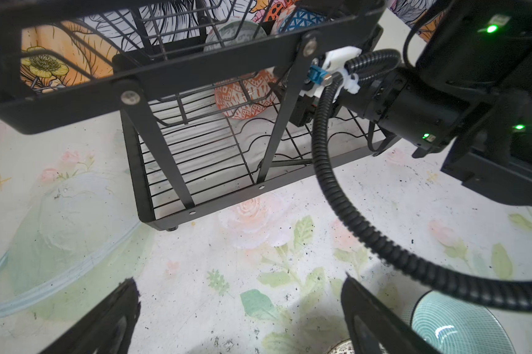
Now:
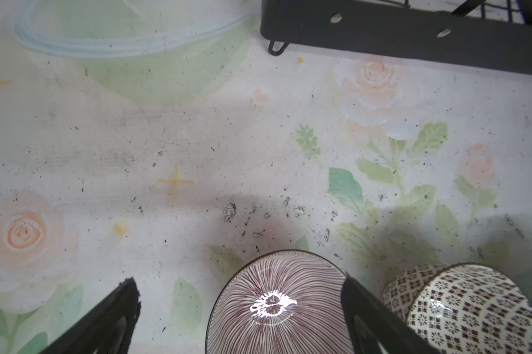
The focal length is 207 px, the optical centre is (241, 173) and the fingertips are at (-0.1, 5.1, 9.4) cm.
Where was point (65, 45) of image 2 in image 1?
[16, 302]
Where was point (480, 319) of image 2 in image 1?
out of view
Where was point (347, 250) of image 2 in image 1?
out of view
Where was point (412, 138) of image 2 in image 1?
[291, 239]
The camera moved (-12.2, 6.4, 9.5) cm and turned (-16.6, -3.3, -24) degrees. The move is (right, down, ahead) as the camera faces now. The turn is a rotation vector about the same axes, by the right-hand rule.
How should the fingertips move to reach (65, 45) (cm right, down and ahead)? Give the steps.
In image 1: (16, 302)
Lens distortion: small, but non-square pixels can throw off triangulation
Depth by eye ~ 20.2 cm
Right of the camera ~ -17.2 cm
Down from the camera ~ -11.7 cm
Offset = (right, down, depth) - fingertips = (-17.2, -11.7, 20.2) - (-0.1, 5.1, 9.4) = (-17.1, -16.8, 10.8) cm
Is that point where the fingertips would close? no
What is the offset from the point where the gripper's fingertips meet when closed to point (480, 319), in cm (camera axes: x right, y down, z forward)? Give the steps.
In image 1: out of view, so can't triangulate
Depth by eye ~ 18.5 cm
Right of the camera ~ 21.4 cm
Down from the camera ~ 12.1 cm
Offset = (right, down, depth) - fingertips = (21.4, 12.1, 18.5) - (-0.1, 5.1, 9.4) = (21.5, 7.0, 9.1) cm
Is that point where the fingertips would close? no
